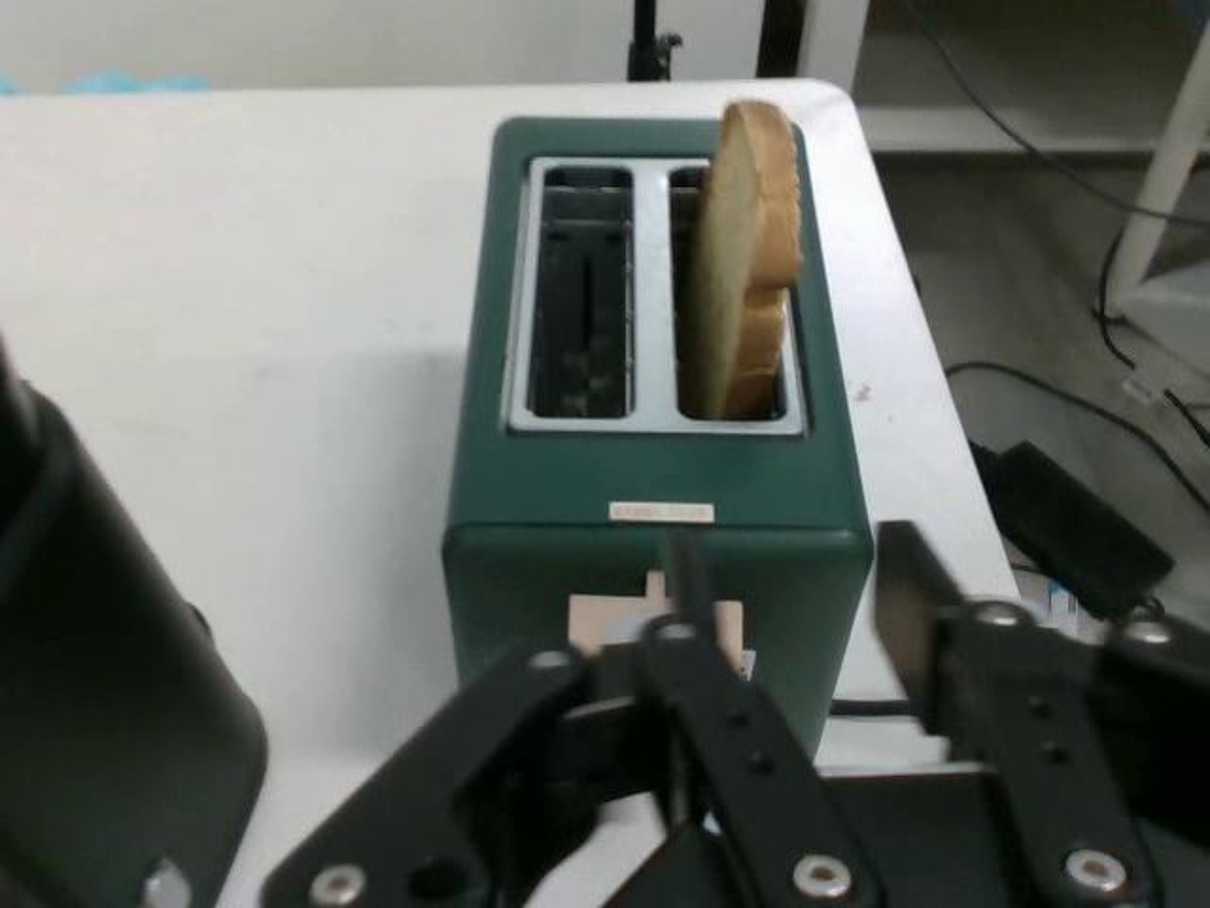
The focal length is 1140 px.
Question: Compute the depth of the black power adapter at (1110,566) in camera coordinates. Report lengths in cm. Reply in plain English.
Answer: The z-distance from the camera to the black power adapter at (1110,566) is 110.6 centimeters.

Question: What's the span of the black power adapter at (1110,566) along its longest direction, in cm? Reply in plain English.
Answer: The length of the black power adapter at (1110,566) is about 22.7 centimeters.

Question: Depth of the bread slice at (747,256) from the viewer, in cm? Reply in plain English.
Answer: The z-distance from the camera to the bread slice at (747,256) is 35.5 centimeters.

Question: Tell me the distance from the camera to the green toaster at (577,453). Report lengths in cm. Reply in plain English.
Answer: The distance from the camera to the green toaster at (577,453) is 34.2 centimeters.

